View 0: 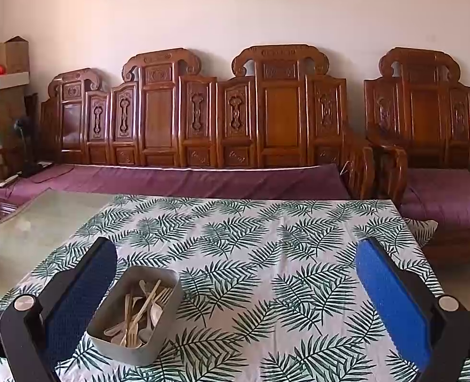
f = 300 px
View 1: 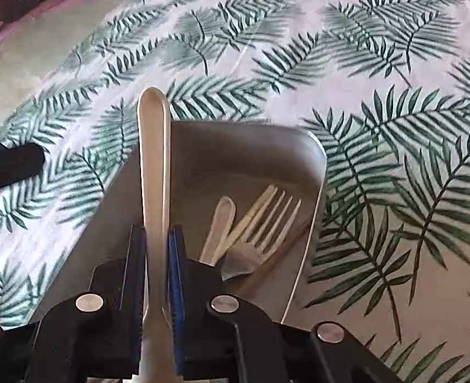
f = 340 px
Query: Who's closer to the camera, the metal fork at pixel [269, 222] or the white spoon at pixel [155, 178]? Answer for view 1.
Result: the white spoon
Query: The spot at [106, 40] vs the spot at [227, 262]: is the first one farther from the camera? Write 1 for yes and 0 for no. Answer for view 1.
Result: 1
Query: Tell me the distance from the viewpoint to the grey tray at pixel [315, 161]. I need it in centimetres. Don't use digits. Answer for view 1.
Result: nineteen centimetres
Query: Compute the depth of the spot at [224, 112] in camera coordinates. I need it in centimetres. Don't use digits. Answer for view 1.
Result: thirty centimetres
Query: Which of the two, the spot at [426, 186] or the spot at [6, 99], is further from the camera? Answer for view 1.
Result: the spot at [6, 99]
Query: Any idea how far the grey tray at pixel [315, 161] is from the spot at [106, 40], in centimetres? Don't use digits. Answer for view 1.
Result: forty-two centimetres
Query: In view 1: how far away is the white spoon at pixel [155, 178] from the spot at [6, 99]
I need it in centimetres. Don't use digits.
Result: forty-eight centimetres
